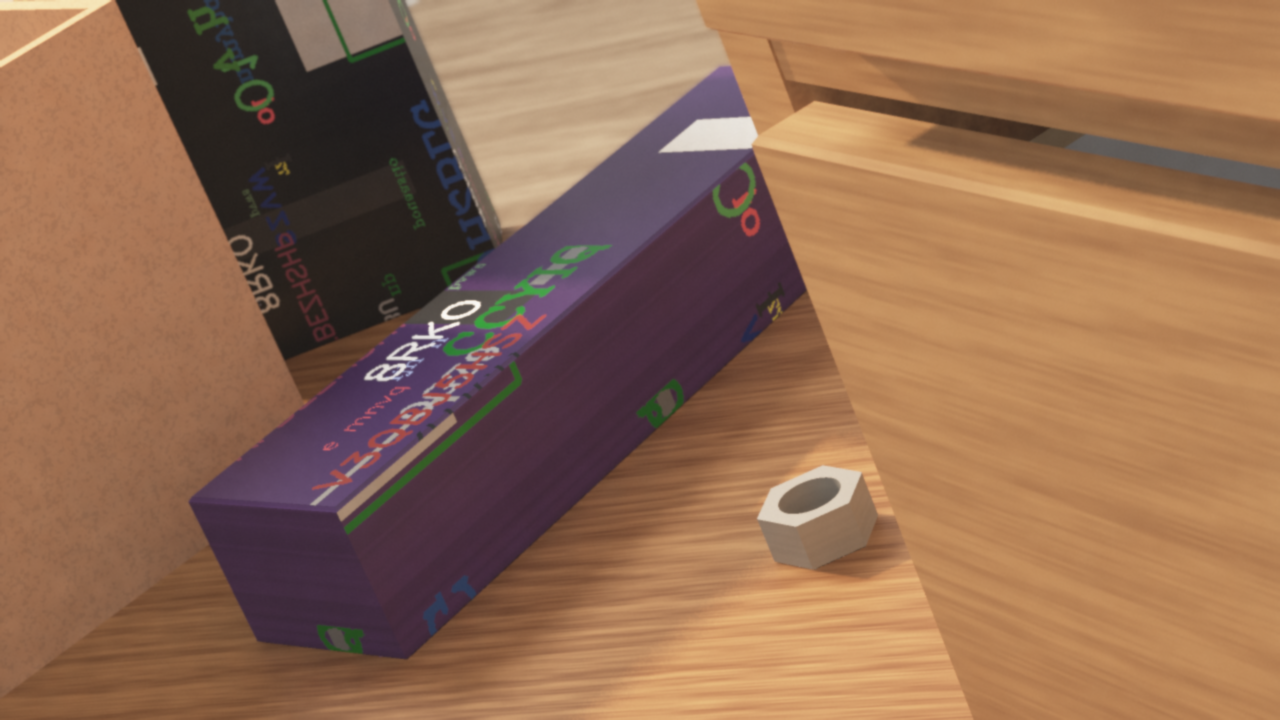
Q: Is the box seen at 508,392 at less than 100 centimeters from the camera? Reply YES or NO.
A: YES.
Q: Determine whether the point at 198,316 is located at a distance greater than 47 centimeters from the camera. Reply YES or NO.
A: YES.
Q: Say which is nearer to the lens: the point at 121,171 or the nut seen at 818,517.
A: The nut seen at 818,517.
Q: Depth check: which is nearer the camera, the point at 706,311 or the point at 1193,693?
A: The point at 1193,693.
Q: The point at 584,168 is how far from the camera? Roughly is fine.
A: About 326 centimeters.
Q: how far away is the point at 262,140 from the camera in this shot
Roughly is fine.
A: About 76 centimeters.
